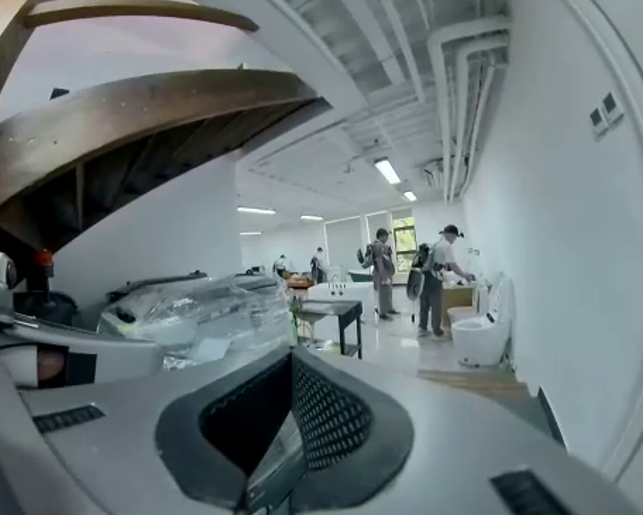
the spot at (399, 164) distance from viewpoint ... 335 cm.
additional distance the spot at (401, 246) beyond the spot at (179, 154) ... 341 cm.
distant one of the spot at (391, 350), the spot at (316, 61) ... The spot at (391, 350).
